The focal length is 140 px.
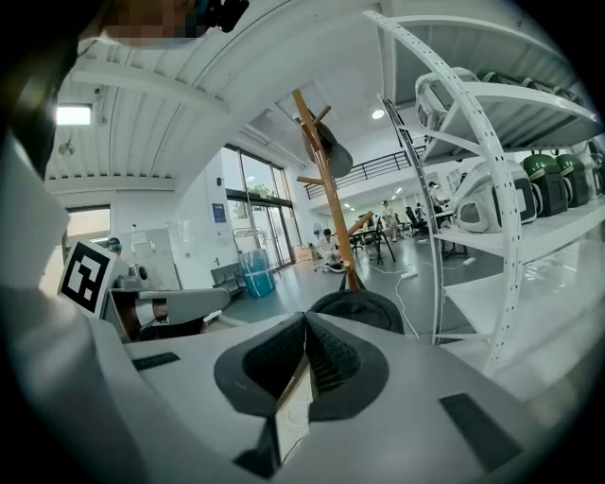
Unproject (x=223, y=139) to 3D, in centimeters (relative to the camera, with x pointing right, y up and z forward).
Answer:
(-105.4, 133.8, 145.1)

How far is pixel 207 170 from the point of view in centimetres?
281.4

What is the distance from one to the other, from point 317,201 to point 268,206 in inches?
97.70

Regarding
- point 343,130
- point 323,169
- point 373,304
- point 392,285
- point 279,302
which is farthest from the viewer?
point 343,130

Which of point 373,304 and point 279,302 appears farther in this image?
point 279,302

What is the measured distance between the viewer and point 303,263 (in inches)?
196.11

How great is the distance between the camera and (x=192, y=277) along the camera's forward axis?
74.21 inches

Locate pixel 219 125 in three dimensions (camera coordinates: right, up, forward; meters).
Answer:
(-1.014, 1.400, 1.253)

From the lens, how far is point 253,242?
3.958 meters

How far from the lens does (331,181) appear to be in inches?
15.90

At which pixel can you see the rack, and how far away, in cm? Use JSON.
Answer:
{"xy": [334, 203], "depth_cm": 40.4}

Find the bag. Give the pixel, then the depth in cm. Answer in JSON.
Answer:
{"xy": [361, 308], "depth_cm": 34.2}

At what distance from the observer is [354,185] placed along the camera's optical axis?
229.20 inches

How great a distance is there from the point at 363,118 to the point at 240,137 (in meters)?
4.627

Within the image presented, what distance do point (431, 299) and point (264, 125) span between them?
6242 millimetres

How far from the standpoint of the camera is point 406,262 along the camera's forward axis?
229.4 centimetres

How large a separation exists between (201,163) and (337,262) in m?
3.341

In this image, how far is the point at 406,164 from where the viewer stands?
4631 mm

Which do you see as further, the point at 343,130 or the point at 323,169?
the point at 343,130
